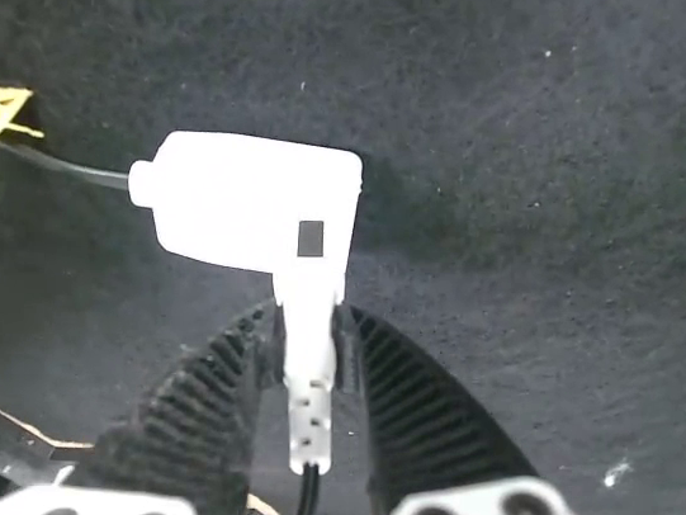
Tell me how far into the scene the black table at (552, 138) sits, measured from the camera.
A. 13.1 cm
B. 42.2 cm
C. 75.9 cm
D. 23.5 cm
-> A.
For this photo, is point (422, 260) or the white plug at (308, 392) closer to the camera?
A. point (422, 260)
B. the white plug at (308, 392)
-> B.
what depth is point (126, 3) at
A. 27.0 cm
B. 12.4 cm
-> B.
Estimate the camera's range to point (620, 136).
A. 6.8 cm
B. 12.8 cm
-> B.
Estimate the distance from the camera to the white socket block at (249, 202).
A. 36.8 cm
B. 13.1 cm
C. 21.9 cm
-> B.
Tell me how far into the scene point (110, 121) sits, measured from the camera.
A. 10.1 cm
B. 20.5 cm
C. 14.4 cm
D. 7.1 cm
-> C.
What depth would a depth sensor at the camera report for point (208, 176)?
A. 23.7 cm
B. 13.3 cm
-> B.
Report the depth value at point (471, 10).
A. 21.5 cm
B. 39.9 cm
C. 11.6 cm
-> C.
